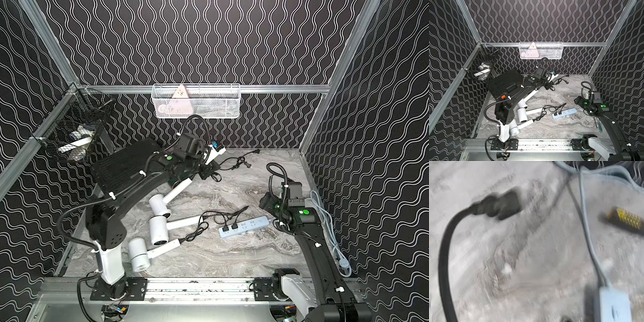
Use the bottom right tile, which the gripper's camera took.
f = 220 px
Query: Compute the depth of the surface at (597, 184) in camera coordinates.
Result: Approximately 21.8 inches
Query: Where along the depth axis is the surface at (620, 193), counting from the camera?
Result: Approximately 21.6 inches
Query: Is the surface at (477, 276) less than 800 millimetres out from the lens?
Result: Yes
